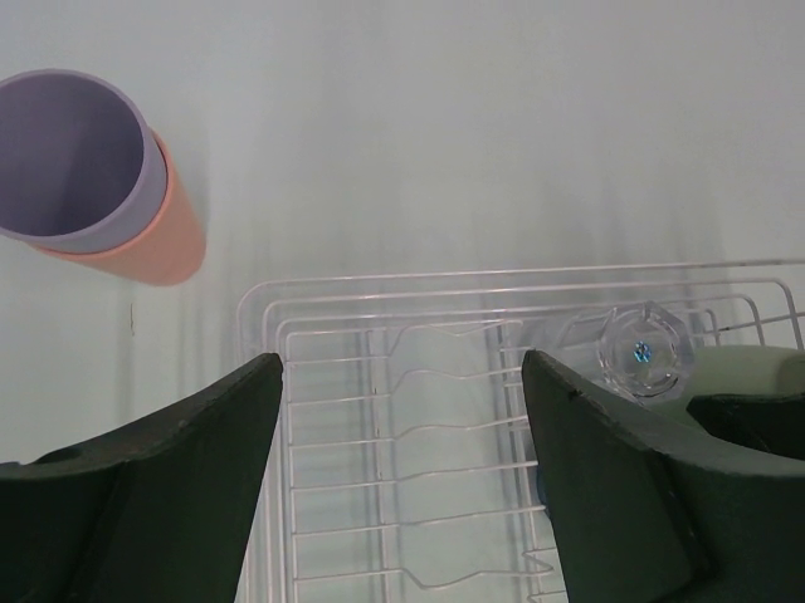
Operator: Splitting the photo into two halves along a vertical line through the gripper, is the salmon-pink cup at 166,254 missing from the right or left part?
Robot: Right
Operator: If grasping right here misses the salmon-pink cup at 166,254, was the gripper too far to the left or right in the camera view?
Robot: Right
